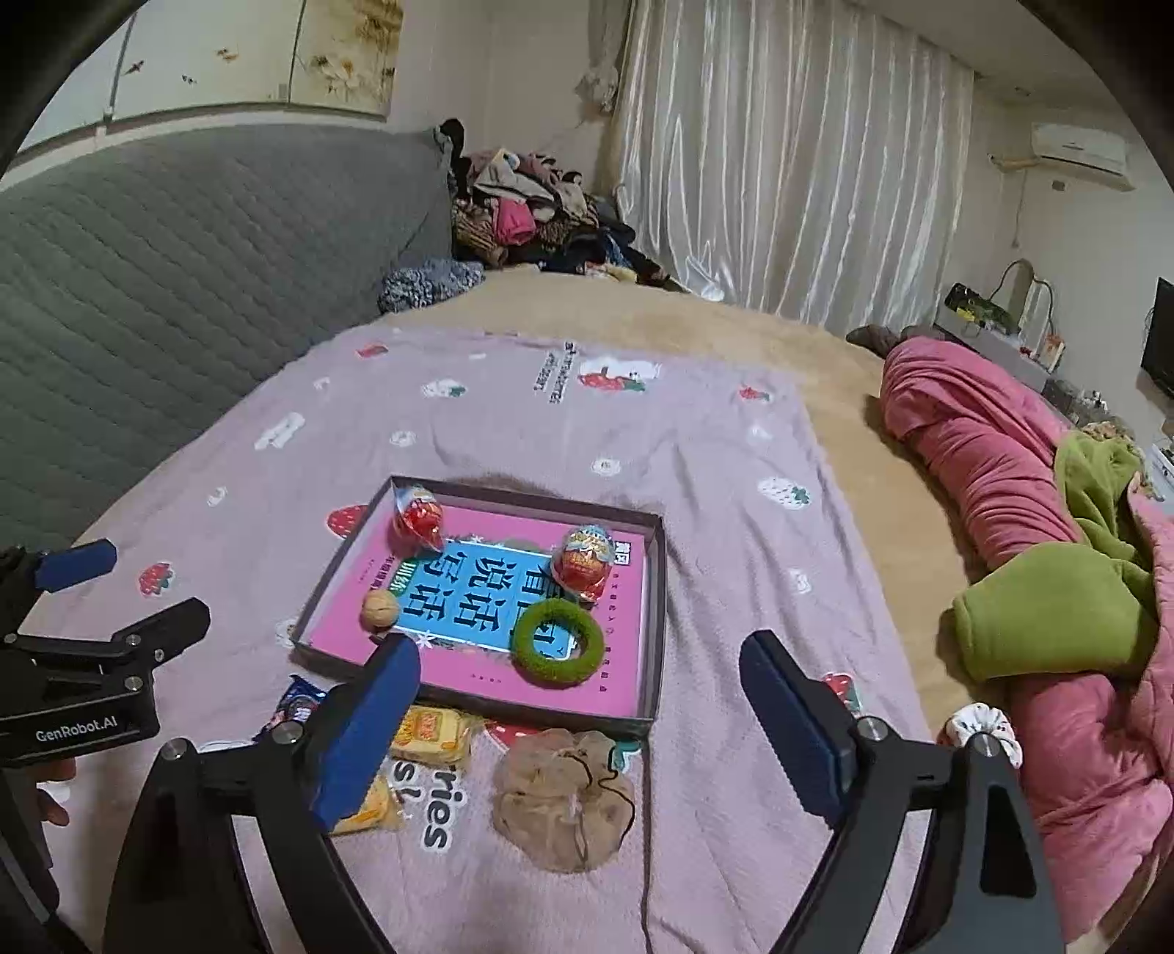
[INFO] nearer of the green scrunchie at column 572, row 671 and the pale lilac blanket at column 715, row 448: green scrunchie
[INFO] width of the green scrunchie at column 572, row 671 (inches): 3.0
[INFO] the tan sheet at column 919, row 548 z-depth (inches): 20.0
